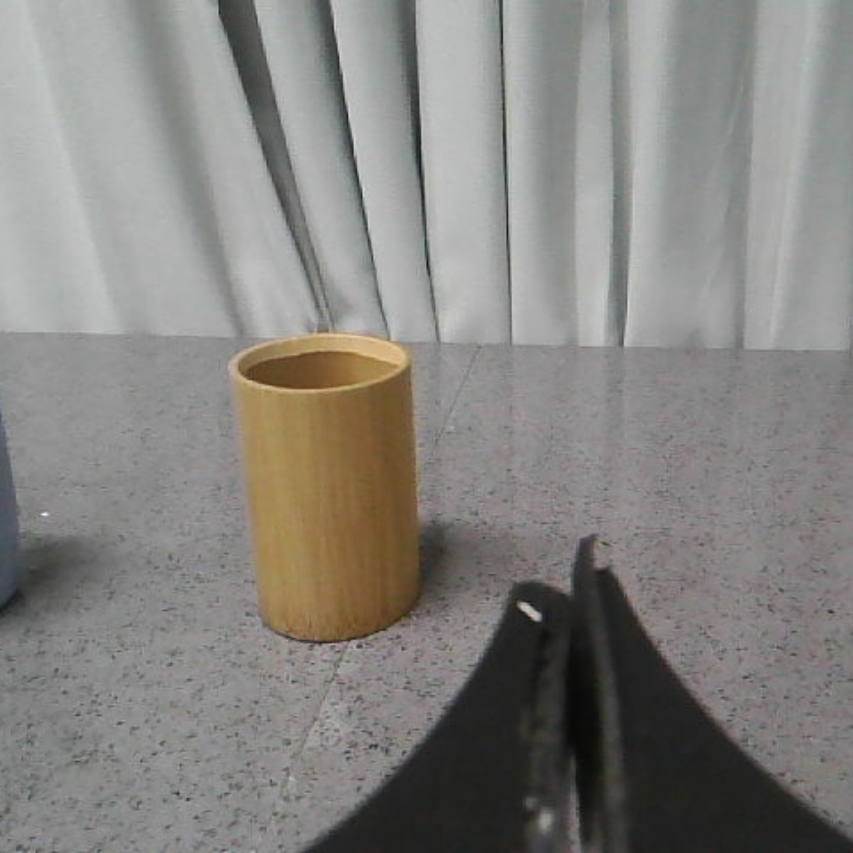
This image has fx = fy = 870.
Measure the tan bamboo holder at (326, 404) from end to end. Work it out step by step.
Physical size: about 15.2 cm
Edge pixels: (315, 334), (354, 637)
Size in pixels = sqrt((354 - 315)^2 + (637 - 334)^2) = 305 px
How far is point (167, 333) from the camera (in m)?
0.867
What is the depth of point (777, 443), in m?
0.637
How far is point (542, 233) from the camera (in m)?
0.804
